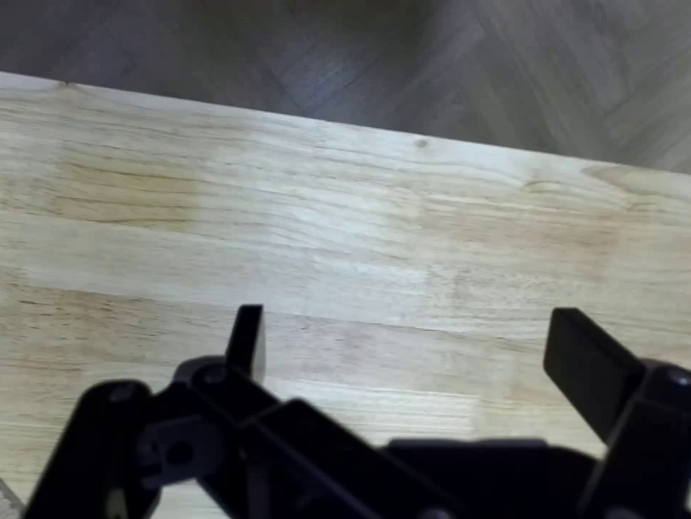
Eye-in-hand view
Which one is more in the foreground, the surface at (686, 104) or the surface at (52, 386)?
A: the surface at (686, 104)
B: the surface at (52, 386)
B
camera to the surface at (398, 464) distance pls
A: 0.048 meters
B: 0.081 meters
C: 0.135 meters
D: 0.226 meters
B
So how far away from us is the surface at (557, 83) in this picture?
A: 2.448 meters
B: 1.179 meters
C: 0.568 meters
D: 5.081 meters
B
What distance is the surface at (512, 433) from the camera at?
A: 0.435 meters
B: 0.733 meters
A
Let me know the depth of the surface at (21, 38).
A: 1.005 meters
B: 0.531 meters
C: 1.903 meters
A
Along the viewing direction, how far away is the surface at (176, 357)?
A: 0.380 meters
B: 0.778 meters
A
